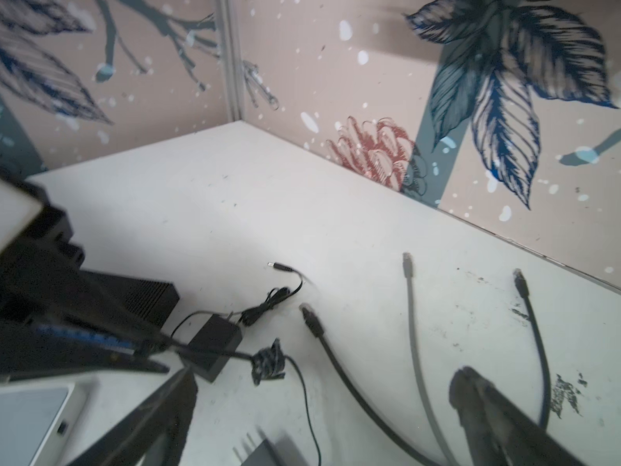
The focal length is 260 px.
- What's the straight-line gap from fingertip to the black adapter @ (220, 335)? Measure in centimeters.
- That's about 20.6 cm.
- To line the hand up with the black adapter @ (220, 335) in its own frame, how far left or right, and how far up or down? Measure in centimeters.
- Go 10.4 cm to the left and 12.0 cm down.
